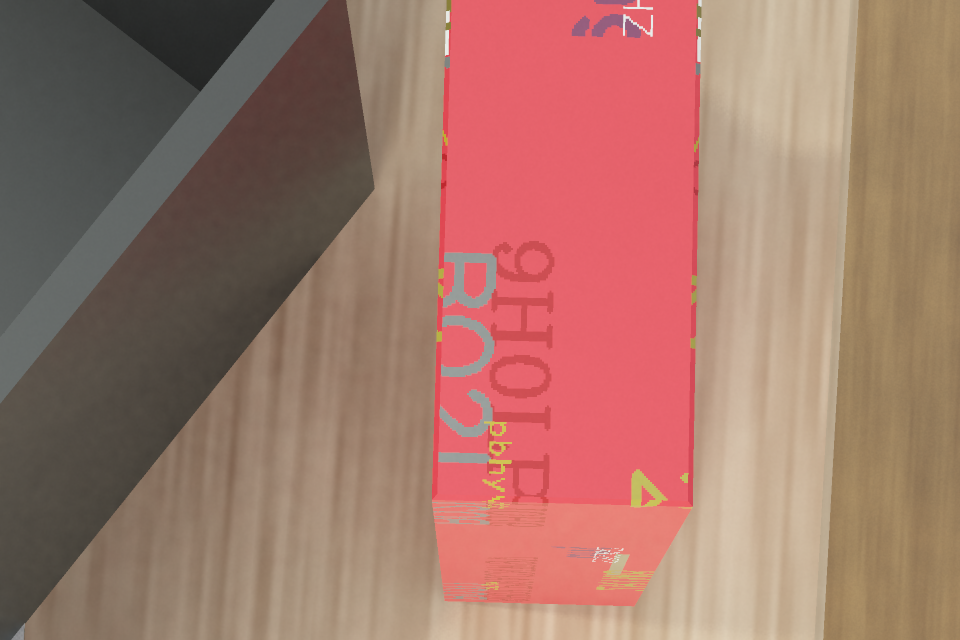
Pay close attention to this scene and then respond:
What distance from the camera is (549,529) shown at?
0.554 m

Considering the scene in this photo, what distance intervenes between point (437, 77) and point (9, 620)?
0.144 meters

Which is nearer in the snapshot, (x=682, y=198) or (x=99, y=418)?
(x=682, y=198)

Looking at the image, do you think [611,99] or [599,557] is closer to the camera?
[611,99]

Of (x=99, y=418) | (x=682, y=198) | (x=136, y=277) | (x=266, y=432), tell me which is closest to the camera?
(x=682, y=198)

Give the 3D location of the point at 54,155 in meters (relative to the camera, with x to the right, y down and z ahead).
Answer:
(-0.089, -0.034, 0.719)

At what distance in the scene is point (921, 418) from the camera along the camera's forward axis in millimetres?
1386

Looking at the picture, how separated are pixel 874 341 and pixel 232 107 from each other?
34.03 inches

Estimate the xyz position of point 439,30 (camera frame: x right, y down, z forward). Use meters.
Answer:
(-0.009, -0.061, 0.727)

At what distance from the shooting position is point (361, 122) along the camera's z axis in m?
0.654

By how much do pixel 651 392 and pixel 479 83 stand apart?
5.4 centimetres

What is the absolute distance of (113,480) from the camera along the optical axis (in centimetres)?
68.3

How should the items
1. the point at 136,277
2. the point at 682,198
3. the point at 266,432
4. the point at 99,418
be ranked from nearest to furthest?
the point at 682,198 → the point at 136,277 → the point at 99,418 → the point at 266,432

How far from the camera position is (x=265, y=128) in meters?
0.579

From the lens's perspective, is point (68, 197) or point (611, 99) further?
point (68, 197)

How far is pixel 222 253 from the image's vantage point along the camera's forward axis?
62.1 centimetres

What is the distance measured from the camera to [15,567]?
65.3 centimetres

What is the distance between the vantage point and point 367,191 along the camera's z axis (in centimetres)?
71.5

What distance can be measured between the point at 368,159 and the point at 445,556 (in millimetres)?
112

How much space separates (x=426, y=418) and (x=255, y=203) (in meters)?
0.110

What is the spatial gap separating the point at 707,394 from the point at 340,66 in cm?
14.8

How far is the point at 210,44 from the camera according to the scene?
2.154 feet

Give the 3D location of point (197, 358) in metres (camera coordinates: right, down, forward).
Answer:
(-0.055, 0.007, 0.673)
